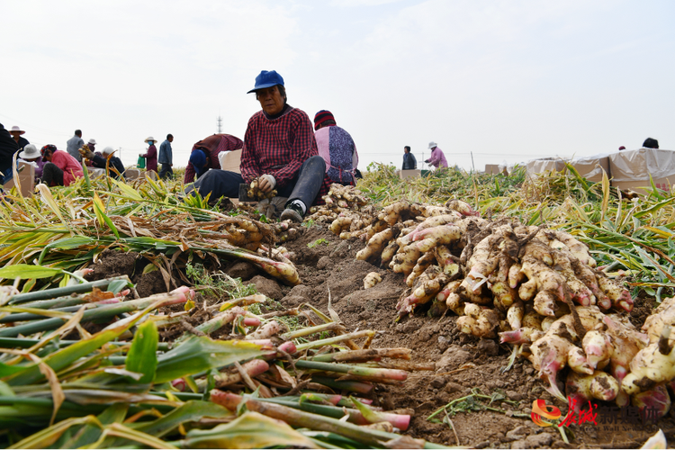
What distance separates the patch of weeds near (474,405) from the camera in meters? 1.06 m
Relative to the camera, is the red and white checkered shirt near (279,147) farther off than the surface at (166,373)? Yes
How much distance separates the camera from the farm worker near (274,153) in meters? 2.80 m
nearer the camera? the surface at (22,339) or the dark trousers near (292,190) The surface at (22,339)
So how far away from us is the surface at (609,296) in this picture in meters? 1.16 m
Compute the depth of the surface at (268,149) in camera coordinates. I need it in meters. 2.81 m
